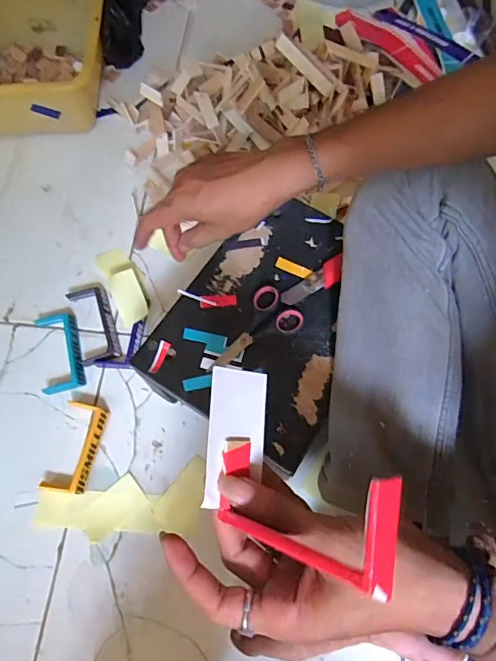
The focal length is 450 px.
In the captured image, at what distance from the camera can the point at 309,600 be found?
239 millimetres

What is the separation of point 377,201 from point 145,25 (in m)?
0.680

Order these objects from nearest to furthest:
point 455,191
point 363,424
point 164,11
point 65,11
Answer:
point 455,191
point 363,424
point 65,11
point 164,11

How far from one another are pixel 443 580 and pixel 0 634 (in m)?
0.514

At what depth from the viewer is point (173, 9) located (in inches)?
33.73

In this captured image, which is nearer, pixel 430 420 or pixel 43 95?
pixel 430 420

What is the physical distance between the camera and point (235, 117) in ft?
1.967

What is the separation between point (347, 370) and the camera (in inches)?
17.43

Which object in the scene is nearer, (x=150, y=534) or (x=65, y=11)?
(x=150, y=534)

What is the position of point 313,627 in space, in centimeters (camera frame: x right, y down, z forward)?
(3.6, 15.7, 23.6)

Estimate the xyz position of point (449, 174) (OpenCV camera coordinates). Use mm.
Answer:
(179, -137, 389)

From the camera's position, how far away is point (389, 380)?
0.423 meters

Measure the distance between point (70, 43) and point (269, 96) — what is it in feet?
1.489

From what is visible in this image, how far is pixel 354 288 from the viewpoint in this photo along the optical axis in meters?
0.445

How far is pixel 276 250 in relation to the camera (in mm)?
523

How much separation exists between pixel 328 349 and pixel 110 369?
301mm

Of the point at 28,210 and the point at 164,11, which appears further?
the point at 164,11

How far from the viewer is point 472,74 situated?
33.9cm

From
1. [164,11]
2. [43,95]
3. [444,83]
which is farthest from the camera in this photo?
[164,11]

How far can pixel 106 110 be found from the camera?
2.518 ft

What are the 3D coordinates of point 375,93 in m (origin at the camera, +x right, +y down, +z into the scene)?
(0.209, -0.381, 0.715)

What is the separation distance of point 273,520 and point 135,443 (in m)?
0.363

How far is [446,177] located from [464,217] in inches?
1.55
